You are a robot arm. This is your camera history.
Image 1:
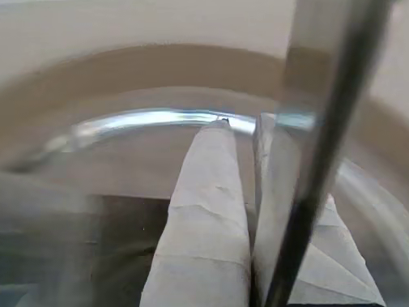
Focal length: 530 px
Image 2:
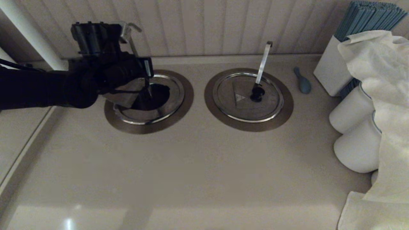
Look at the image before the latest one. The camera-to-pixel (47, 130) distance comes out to 250 mm.
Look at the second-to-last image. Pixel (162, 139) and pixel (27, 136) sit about 64 mm from each other.
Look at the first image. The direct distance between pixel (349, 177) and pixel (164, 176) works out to 87 mm.
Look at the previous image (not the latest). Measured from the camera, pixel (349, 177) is 249 mm away.
